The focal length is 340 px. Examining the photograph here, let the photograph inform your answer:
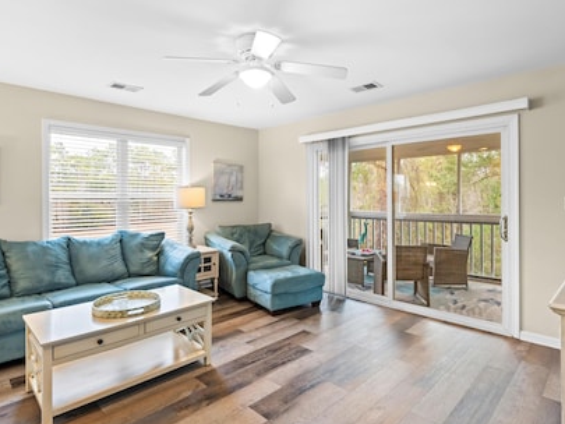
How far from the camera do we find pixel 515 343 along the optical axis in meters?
3.07

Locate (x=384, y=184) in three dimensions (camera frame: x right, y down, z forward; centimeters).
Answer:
(123, -34, 412)

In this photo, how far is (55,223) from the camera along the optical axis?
11.9 ft

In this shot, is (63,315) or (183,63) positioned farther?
(183,63)

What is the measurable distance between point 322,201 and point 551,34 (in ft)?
9.47

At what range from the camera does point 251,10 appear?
197cm

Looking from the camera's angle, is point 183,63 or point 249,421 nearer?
point 249,421

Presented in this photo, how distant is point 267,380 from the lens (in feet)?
8.02

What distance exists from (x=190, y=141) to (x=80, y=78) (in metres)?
1.66

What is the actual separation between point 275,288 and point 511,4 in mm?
3008

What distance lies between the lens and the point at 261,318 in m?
3.64

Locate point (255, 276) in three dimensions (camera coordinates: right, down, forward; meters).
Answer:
(-0.31, 0.75, 3.96)

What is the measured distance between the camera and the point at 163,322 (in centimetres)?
239

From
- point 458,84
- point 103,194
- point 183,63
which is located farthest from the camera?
point 103,194

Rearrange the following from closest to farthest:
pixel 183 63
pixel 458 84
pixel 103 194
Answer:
pixel 183 63
pixel 458 84
pixel 103 194

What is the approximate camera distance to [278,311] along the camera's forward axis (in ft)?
12.6

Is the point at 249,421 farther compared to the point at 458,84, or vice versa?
the point at 458,84

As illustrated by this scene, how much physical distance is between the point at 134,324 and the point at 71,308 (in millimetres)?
589

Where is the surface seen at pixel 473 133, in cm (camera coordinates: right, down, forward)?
(190, -79, 339)

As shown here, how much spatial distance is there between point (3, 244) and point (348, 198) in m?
3.67

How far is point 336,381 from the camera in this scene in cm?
245

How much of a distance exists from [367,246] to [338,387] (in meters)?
2.32

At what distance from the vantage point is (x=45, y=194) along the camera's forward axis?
3523 mm
